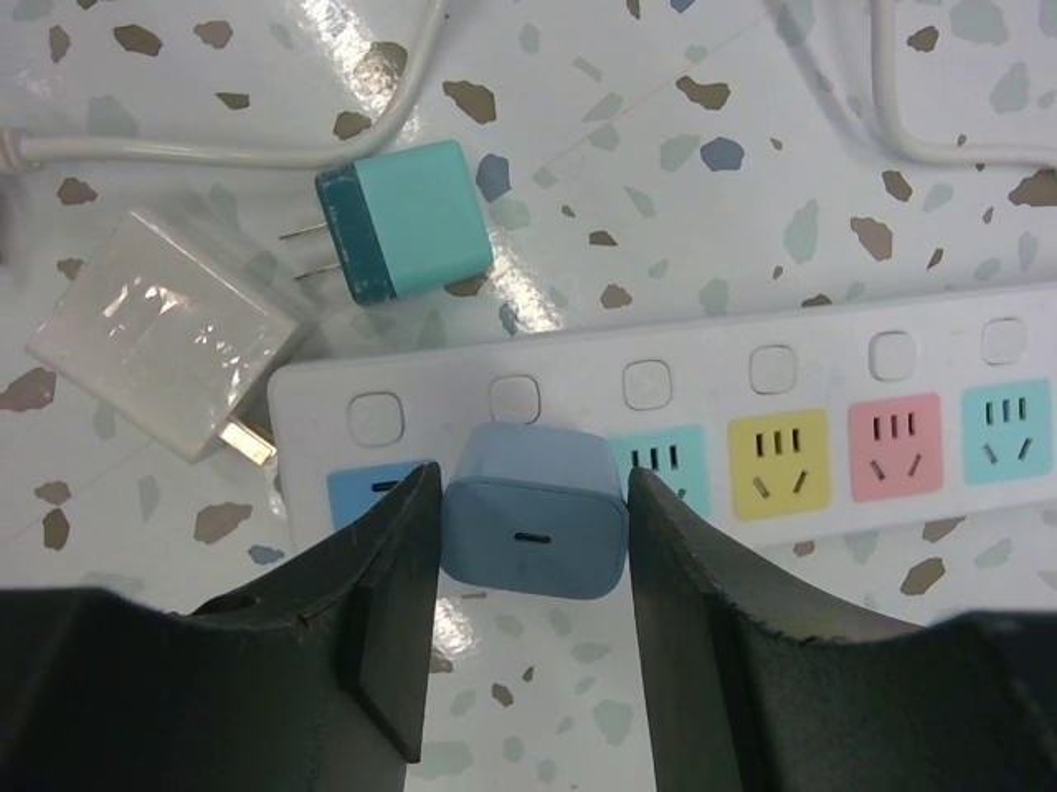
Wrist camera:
[request] Imagine arms parked at each side of the frame. Which arm, left or right, would need to stretch less to reach the white power strip at (750,413)?
A. right
B. left
[reply] A
[request] If you flipped this picture across its horizontal axis, on which side of the yellow plug at (780,452) would the teal charger at (402,213) be: right or left?
A. right
B. left
[reply] B
[request] Suppose a hand passes sideways just in front of the lens, blocking the teal charger at (402,213) later than the white power strip at (750,413). From which side, right or left, did it enter?
A. right
B. left
[reply] A
